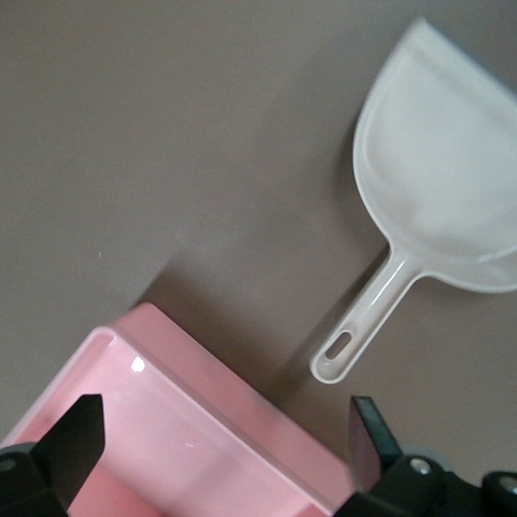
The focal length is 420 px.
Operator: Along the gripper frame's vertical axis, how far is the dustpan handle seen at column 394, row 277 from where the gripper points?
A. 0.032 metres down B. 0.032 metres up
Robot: B.
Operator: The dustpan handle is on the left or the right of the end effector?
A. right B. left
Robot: A.
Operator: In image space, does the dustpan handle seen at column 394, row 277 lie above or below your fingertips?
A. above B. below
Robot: A.
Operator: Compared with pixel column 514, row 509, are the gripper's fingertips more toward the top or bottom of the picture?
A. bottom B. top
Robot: B.
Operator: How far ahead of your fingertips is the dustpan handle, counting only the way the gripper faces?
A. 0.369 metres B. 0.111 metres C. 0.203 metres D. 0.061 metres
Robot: C.
